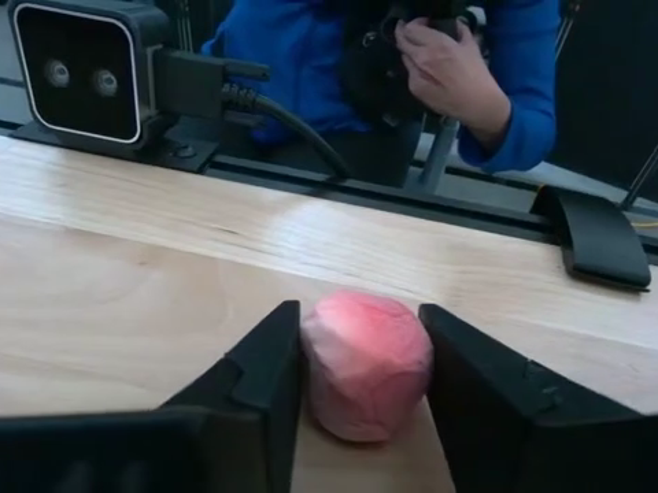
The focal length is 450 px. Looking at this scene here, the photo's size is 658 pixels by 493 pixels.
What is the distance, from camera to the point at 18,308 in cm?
11.3

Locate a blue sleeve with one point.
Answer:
[296,55]

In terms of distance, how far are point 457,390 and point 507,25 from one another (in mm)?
577

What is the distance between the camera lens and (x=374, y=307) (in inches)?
3.67

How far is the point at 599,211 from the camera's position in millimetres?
168

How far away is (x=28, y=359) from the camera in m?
0.101

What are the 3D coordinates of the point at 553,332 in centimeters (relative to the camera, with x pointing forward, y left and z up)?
(12.8, -6.5, -2.5)

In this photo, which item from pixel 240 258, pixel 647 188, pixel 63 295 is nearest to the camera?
pixel 63 295

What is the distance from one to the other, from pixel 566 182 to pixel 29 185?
6.856 feet

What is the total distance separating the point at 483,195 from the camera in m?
1.785

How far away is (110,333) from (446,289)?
3.75 inches

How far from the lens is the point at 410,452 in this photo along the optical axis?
0.095 m

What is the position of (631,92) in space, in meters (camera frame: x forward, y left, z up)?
(1.703, -1.167, 0.596)

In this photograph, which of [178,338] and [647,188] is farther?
[647,188]

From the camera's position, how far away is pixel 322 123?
0.657m

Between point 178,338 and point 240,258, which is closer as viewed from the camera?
point 178,338

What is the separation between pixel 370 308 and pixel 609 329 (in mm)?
86

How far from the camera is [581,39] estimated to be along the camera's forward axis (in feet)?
5.491
